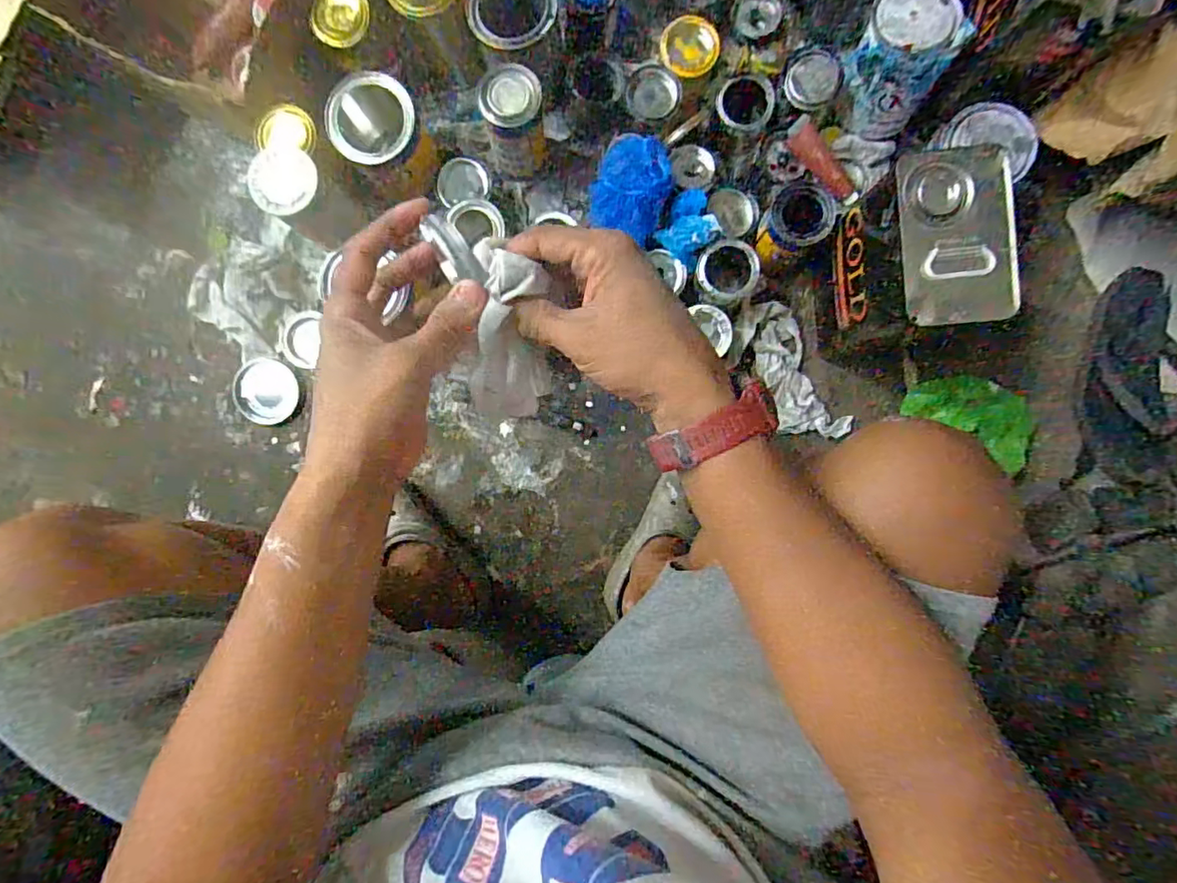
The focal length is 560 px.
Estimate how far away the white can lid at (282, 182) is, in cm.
60.6
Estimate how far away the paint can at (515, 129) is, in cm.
70.5
